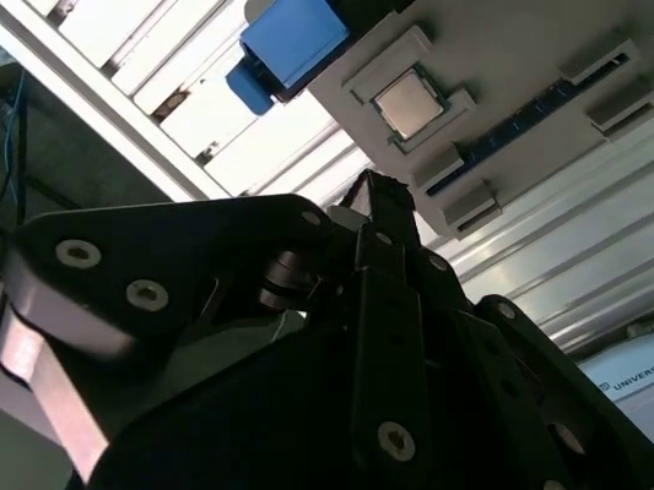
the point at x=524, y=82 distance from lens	0.291 m.
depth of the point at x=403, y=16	0.274 m.
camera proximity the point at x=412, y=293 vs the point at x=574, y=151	The point at x=412, y=293.
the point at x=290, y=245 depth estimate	0.105 m.
